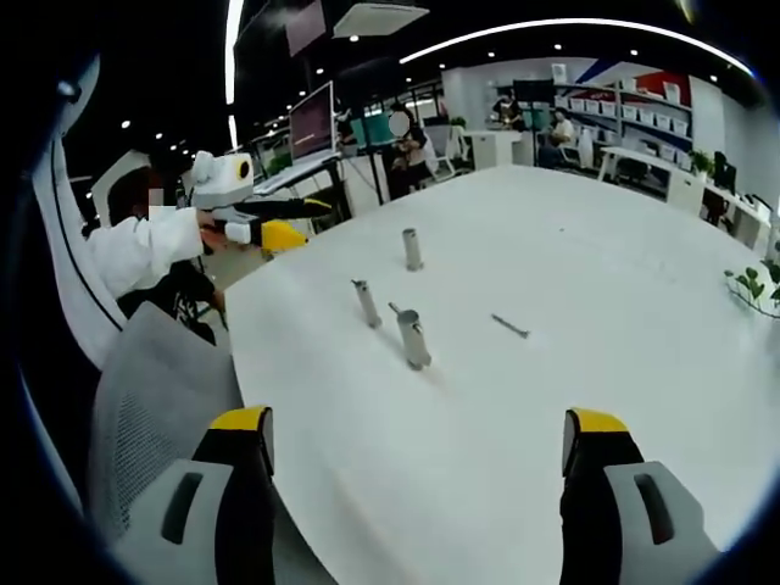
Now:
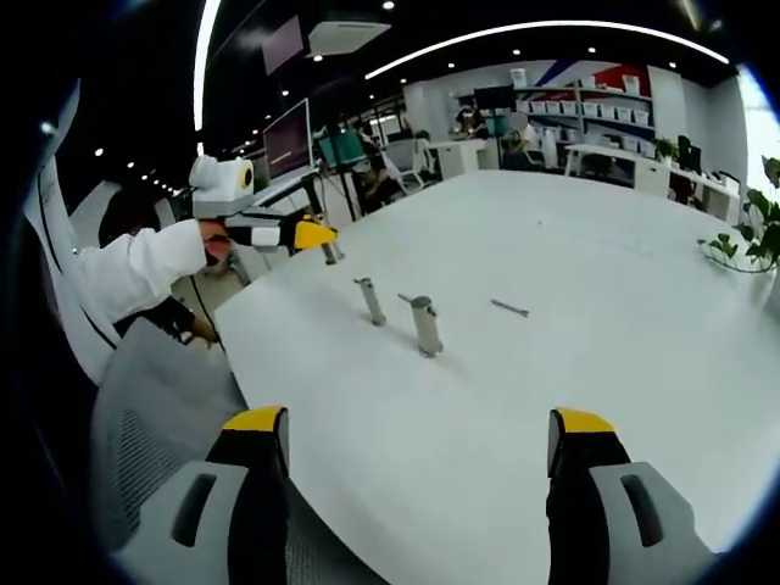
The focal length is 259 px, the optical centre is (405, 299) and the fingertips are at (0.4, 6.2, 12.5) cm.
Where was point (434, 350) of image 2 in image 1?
[421, 363]
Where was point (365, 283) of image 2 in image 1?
[360, 286]
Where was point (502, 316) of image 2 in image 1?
[500, 333]
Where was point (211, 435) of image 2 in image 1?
[200, 432]
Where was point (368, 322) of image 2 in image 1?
[364, 323]
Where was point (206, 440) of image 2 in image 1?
[197, 435]
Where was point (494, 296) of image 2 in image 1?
[496, 312]
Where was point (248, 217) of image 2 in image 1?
[236, 210]
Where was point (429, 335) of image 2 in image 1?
[416, 349]
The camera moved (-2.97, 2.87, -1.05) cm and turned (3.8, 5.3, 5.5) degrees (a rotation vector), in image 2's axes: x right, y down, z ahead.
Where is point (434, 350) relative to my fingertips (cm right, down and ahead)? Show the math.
In image 1: (421, 363)
Lens distortion: small
Corrected for the turn = (421, 363) rotated by (-3.8, -5.3, -5.5) degrees = (404, 381)
Disparity in y = 381 − 350 = 31 px
Pixels from centre = 381 − 299 = 82 px
Depth = (focal length × move down − pixels from centre × move ahead) / disparity = (259 × 2.87 − 82 × (-1.05)) / 31 = (743.33 − (-86.1)) / 31 = 829.43 / 31 = 26.8 cm
Right of the camera ≈ 3.1 cm
Down from the camera ≈ 5.4 cm
Offset = (right, down, depth) − fingertips = (3.1, 5.4, 26.8) − (0.4, 6.2, 12.5) = (2.7, -0.8, 14.3) cm
Between the fingers? no
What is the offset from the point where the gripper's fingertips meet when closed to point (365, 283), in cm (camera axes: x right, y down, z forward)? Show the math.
In image 1: (360, 286)
Lens distortion: small
Corrected for the turn = (360, 286) rotated by (-3.8, -5.3, -5.5) degrees = (335, 309)
Disparity in x = 335 − 365 = -30 px
Pixels from centre = 335 − 405 = -70 px
Depth = (focal length × move right − pixels from centre × move ahead) / disparity = (259 × (-2.97) − (-70) × (-1.05)) / (-30) = (-769.23 − 73.5) / (-30) = -842.73 / (-30) = 28.1 cm
Right of the camera = (x − centre x) × depth / focal length = (365 − 405) × 28.1 / 259 = -4.3 cm
Down from the camera = (y − centre y) × depth / focal length = (283 − 299) × 28.1 / 259 = -1.7 cm
Offset = (right, down, depth) − fingertips = (-4.3, -1.7, 28.1) − (0.4, 6.2, 12.5) = (-4.7, -7.9, 15.6) cm
Between the fingers? no
